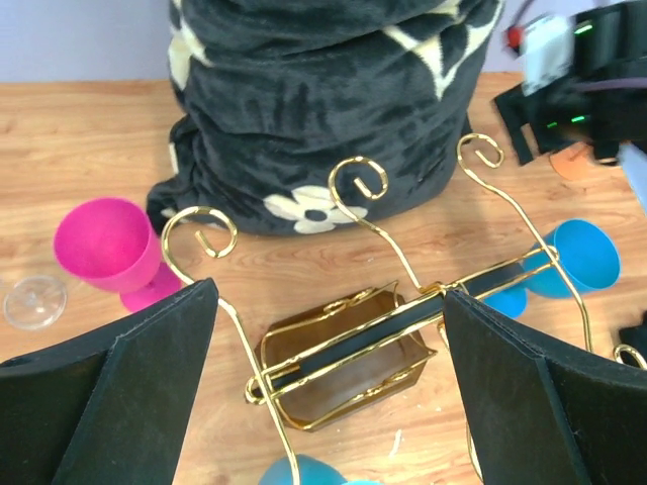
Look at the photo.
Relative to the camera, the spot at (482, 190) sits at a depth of 26in.
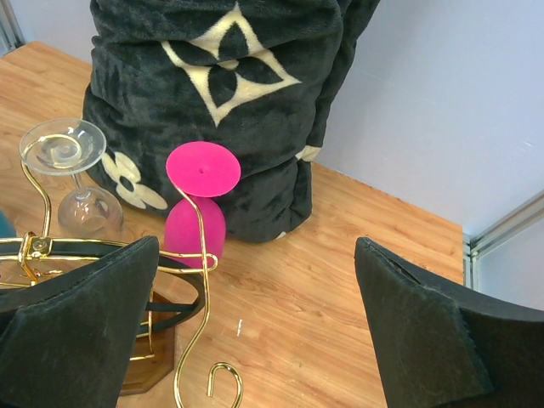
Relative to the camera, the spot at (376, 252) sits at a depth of 5in.
